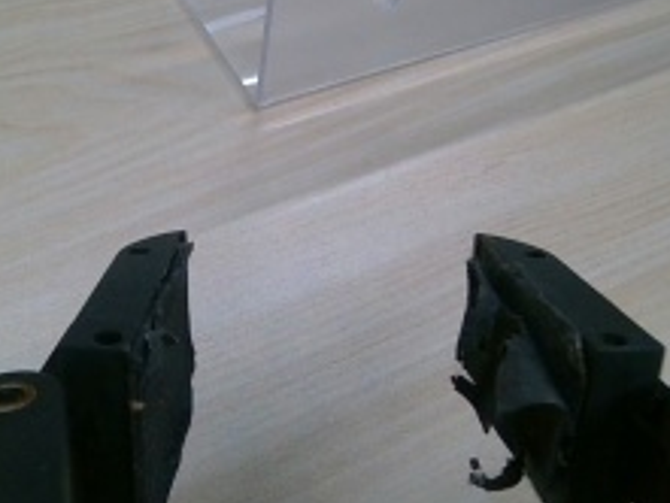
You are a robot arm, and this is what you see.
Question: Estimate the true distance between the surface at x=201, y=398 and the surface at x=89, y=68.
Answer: About 10.9cm

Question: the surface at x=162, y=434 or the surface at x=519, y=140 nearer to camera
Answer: The surface at x=162, y=434

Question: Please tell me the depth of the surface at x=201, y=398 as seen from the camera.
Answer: About 14.1cm

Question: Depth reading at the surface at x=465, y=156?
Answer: About 19.7cm

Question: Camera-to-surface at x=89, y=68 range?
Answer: About 19.0cm

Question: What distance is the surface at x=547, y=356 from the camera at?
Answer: About 8.3cm

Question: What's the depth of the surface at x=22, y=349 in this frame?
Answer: About 13.9cm

